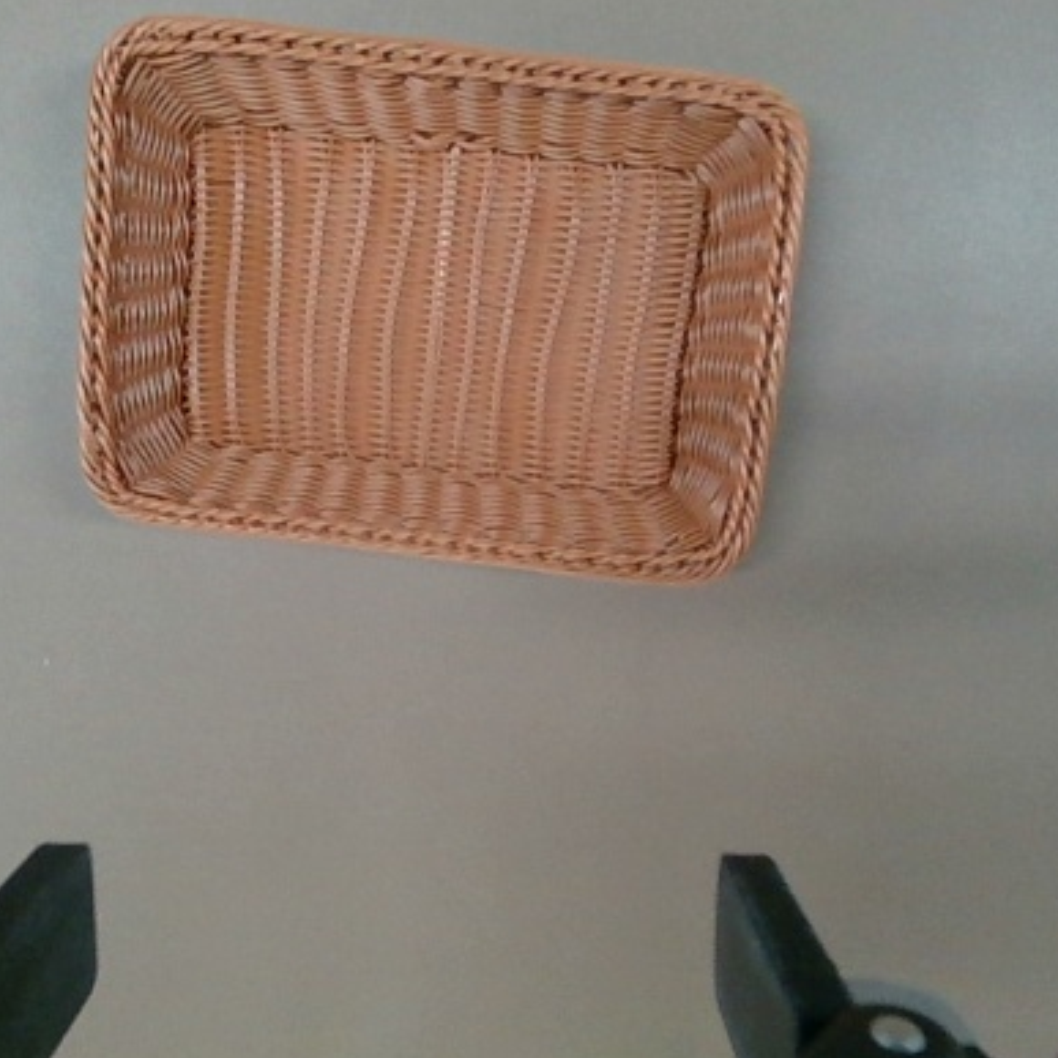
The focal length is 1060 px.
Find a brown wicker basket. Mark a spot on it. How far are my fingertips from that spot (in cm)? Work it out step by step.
Where the fingertips would meet: pixel (406, 912), depth ~ 16.4 cm
Brown wicker basket: pixel (425, 296), depth ~ 57.1 cm
Ahead = object depth - fingertip depth = 57.1 - 16.4 = 40.7 cm
Right of the fingertips ~ -1.6 cm
Down from the fingertips ~ -17.8 cm
Straight-line distance = sqrt(ahead**2 + right**2 + down**2) = sqrt(40.7**2 + (-1.6)**2 + (-17.8)**2) = 44.5 cm
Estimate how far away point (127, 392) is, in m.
0.547
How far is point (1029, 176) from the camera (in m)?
0.555
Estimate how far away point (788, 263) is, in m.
0.509
